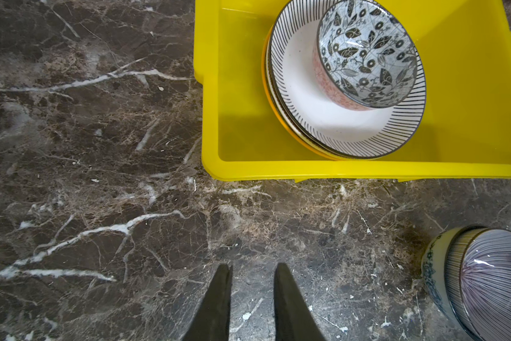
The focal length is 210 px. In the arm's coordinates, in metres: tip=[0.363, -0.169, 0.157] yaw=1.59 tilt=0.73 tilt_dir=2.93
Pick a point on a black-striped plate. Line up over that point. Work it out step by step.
Black-striped plate: pixel (353, 134)
Going straight down, the gripper lands at: (224, 240)
Offset right in the picture ≈ 0.149 m
Offset up in the picture ≈ 0.113 m
Picture right, in the arm's axes = (cos(yaw), sin(yaw)) = (cos(1.59), sin(1.59)) = (-0.019, 1.000)
Picture up, in the arm's axes = (-sin(yaw), cos(yaw)) = (-1.000, -0.019)
Move = offset right × picture right + offset up × picture up = 0.149 × (-0.019, 1.000) + 0.113 × (-1.000, -0.019) = (-0.116, 0.147) m
New position = tip + move = (0.363, -0.169) + (-0.116, 0.147) = (0.247, -0.022) m
Distance to move = √((-0.116)² + 0.147²) = 0.187 m
Lined up to begin with (within 0.02 m)? 0.187 ≥ 0.02, so no
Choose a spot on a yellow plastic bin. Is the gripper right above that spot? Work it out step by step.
Yellow plastic bin: pixel (478, 137)
Going straight down, the gripper lands at: (224, 240)
Offset right in the picture ≈ 0.322 m
Offset up in the picture ≈ 0.116 m
Picture right, in the arm's axes = (cos(yaw), sin(yaw)) = (cos(1.59), sin(1.59)) = (-0.019, 1.000)
Picture up, in the arm's axes = (-sin(yaw), cos(yaw)) = (-1.000, -0.019)
Move = offset right × picture right + offset up × picture up = 0.322 × (-0.019, 1.000) + 0.116 × (-1.000, -0.019) = (-0.122, 0.320) m
New position = tip + move = (0.363, -0.169) + (-0.122, 0.320) = (0.241, 0.151) m
Distance to move = √((-0.122)² + 0.320²) = 0.342 m
Lined up (within 0.02 m)? 0.342 ≥ 0.02, so no
